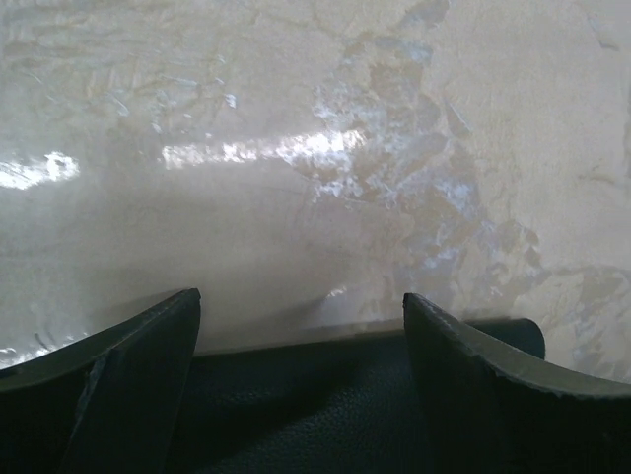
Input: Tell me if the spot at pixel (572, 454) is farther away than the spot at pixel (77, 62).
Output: nope
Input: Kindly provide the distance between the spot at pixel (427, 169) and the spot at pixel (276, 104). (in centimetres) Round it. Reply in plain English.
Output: Measured in 3D, the distance from the spot at pixel (427, 169) to the spot at pixel (276, 104) is 8 centimeters.
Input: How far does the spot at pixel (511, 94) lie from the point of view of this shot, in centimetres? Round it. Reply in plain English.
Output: Measured from the camera, the spot at pixel (511, 94) is 20 centimeters away.
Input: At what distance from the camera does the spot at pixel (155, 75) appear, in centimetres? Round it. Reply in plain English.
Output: The spot at pixel (155, 75) sits 14 centimeters from the camera.
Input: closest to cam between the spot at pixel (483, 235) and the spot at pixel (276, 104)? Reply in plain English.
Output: Between the spot at pixel (483, 235) and the spot at pixel (276, 104), the one more in the foreground is the spot at pixel (276, 104).
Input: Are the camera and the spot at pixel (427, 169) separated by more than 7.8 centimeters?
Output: yep
